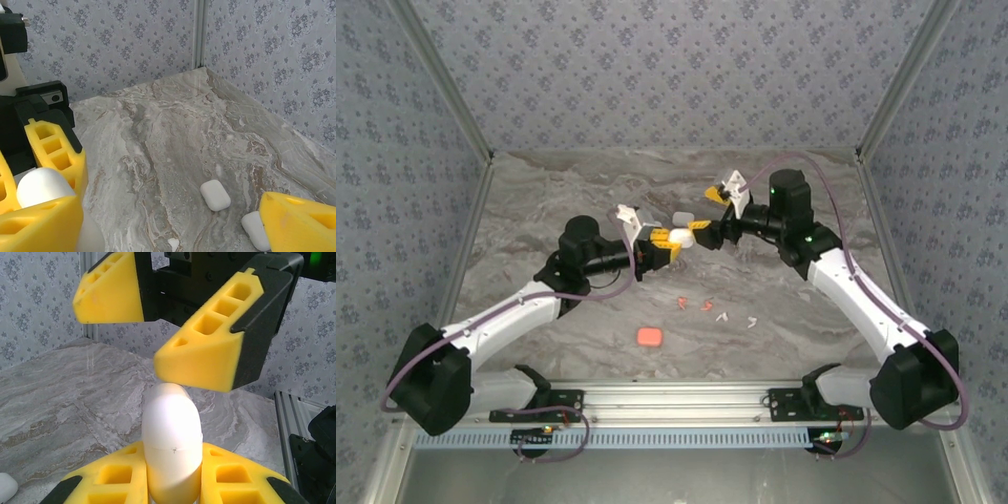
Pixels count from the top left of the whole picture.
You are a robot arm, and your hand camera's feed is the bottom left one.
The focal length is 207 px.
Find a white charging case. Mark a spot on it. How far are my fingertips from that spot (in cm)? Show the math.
Where the fingertips would meet: at (171, 454), depth ≈ 9.3 cm
White charging case: at (172, 425), depth ≈ 6.2 cm
Forward = object depth - fingertip depth = 6.2 - 9.3 = -3.1 cm
Right of the fingertips ≈ 0.0 cm
Down from the fingertips ≈ -2.0 cm
Straight-line distance = √(forward² + right² + down²) = √((-3.1)² + 0.0² + (-2.0)²) = 3.7 cm
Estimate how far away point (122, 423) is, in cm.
45.1
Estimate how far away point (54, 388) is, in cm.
50.8
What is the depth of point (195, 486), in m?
0.068
